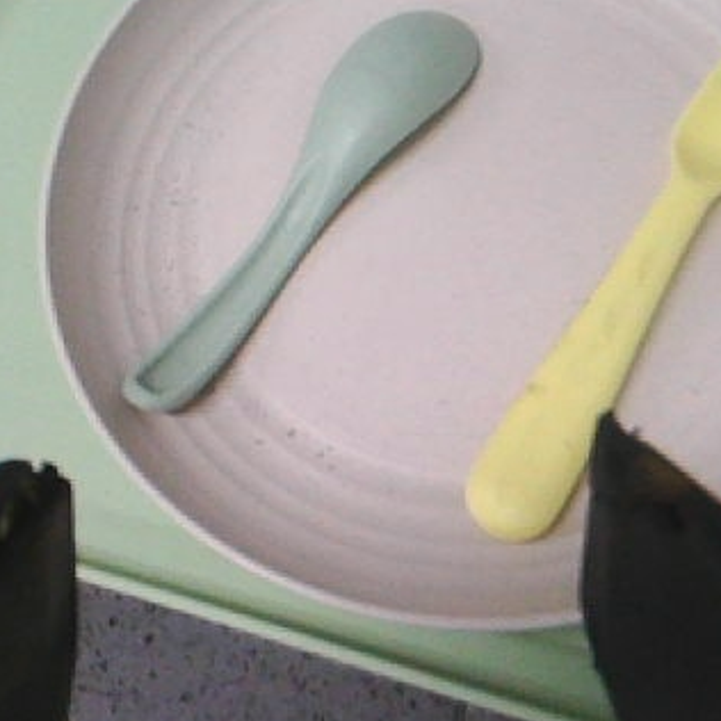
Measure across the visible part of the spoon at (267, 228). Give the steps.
Physical size ~ 14.5 cm
Edge pixels: (124, 396), (449, 17)
Size in pixels = sqrt((449 - 124)**2 + (396 - 17)**2) = 499 px
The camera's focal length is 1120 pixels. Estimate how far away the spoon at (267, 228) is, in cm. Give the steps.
Depth = focal length * physical size / size in pixels = 1120 * 14.5 / 499 = 32.5 cm
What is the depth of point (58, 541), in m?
0.111
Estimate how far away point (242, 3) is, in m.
0.345
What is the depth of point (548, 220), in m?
0.306
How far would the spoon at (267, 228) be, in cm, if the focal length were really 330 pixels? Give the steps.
Depth = focal length * physical size / size in pixels = 330 * 14.5 / 499 = 9.6 cm
